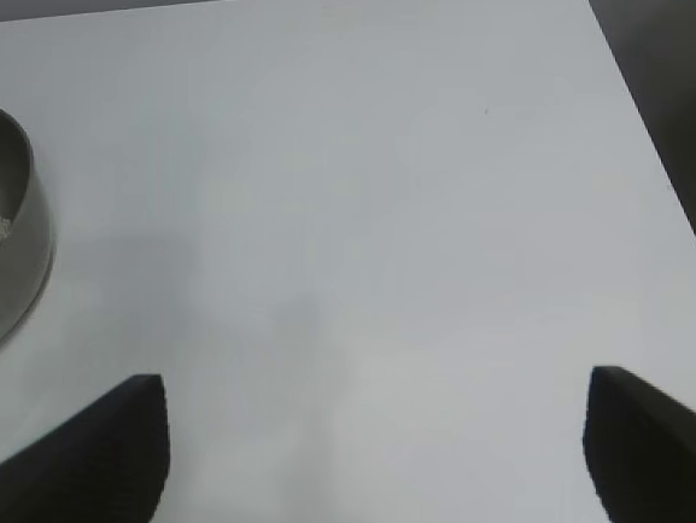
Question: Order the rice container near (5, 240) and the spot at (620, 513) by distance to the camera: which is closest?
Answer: the spot at (620, 513)

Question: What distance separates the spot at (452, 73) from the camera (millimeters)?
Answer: 516 mm

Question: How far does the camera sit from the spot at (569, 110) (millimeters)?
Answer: 479 mm

